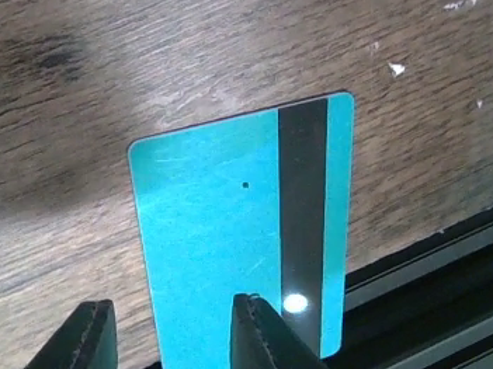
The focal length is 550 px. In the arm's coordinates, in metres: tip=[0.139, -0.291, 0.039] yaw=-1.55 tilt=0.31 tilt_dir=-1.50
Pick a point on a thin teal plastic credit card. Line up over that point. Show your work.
Thin teal plastic credit card: at (242, 197)
Where the gripper would land: (128, 228)
Error right in the picture ≈ 0.028 m
Error up in the picture ≈ 0.002 m
Picture right, in the arm's axes = (cos(yaw), sin(yaw)) = (cos(-1.55), sin(-1.55)) = (0.021, -1.000)
Picture up, in the arm's axes = (-sin(yaw), cos(yaw)) = (1.000, 0.021)
Move = error right * picture right + error up * picture up = 0.028 * (0.021, -1.000) + 0.002 * (1.000, 0.021) = (0.003, -0.028) m
Goal = tip + move = (0.139, -0.291) + (0.003, -0.028) = (0.142, -0.319) m
Length of the move = sqrt(0.003^2 + (-0.028)^2) = 0.028 m
Lined up to begin with (within 0.02 m)? 0.028 >= 0.02, so no
